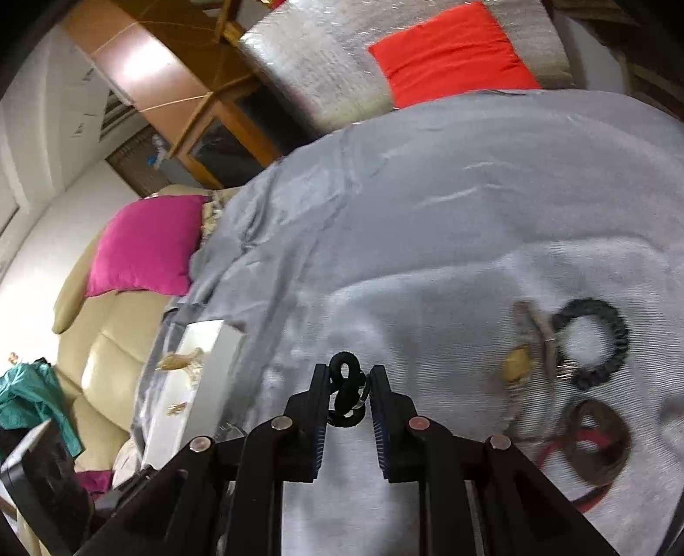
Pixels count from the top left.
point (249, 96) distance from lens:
0.803 m
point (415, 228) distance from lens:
0.288 m
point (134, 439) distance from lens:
0.425 m
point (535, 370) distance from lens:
0.121 m
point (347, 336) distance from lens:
0.247 m
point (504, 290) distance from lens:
0.171 m
